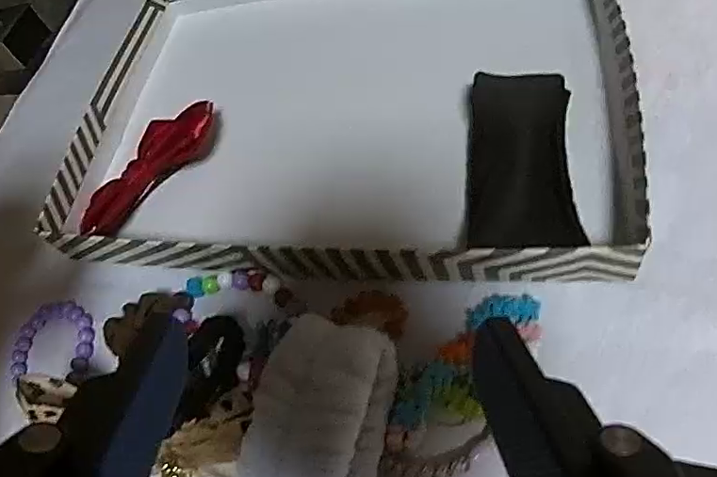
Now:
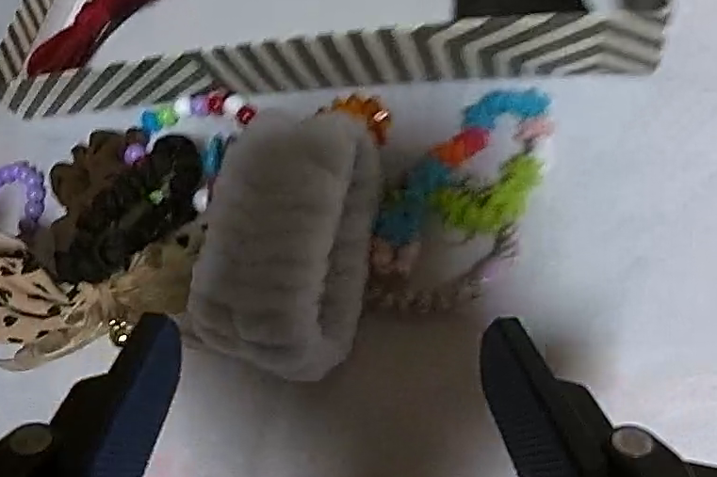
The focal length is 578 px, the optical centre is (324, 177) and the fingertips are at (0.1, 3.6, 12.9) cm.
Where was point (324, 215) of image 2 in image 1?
[352, 414]
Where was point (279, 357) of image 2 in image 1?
out of view
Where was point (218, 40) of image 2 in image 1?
[262, 242]
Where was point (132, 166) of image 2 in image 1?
[183, 336]
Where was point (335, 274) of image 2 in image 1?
[358, 452]
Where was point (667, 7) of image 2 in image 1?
[646, 243]
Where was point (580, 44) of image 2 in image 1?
[570, 266]
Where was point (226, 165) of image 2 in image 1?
[270, 362]
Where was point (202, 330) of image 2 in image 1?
out of view
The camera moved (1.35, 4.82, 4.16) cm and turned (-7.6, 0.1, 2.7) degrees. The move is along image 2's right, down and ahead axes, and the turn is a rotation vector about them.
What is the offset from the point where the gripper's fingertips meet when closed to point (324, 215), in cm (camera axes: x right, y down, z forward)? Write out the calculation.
In image 1: (352, 414)
Lens distortion: too large to triangulate
Estimated depth: about 16.5 cm
Right of the camera = (x - centre x) * depth / focal length = (324 - 324) * 16.5 / 578 = 0.0 cm
Down from the camera = (y - centre y) * depth / focal length = (215 - 177) * 16.5 / 578 = 1.1 cm
From the fingertips = (right, down, depth) - fingertips = (0.0, 1.1, 16.5) - (0.1, 3.6, 12.9) = (-0.1, -2.5, 3.6) cm
Is that point where the fingertips would close? no
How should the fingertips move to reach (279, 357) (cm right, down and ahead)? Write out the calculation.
In image 1: out of view, so can't triangulate
Estimated depth: about 16.0 cm
Right of the camera: about -1.3 cm
Down from the camera: about 5.2 cm
From the fingertips = (right, down, depth) - fingertips = (-1.3, 5.2, 16.0) - (0.1, 3.6, 12.9) = (-1.4, 1.6, 3.1) cm
Is that point where the fingertips would close? no
